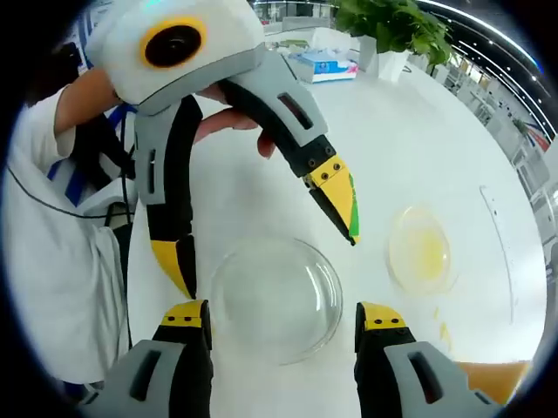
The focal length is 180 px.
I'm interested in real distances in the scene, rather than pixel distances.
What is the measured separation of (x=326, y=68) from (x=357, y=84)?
0.100 m

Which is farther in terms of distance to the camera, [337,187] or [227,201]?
[227,201]

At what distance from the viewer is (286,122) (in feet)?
0.276

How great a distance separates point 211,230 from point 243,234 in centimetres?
3.4

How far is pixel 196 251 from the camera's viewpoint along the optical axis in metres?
0.163

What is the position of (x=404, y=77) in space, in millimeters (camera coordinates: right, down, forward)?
(431, -511, 436)

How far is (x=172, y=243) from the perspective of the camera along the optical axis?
0.301 ft

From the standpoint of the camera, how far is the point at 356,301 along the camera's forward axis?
0.144m

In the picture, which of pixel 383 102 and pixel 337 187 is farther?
pixel 383 102

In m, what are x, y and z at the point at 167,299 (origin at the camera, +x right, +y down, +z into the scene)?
(-0.113, 0.079, 0.135)

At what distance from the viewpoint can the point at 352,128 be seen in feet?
0.814

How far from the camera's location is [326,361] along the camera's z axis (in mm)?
119

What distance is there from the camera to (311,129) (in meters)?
0.088

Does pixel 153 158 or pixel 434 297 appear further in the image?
pixel 434 297

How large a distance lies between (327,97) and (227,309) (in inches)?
14.26

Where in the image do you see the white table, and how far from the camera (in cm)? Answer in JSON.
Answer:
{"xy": [410, 148], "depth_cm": 23.6}

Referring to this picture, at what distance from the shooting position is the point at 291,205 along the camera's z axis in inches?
7.37

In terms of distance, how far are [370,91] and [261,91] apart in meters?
0.395
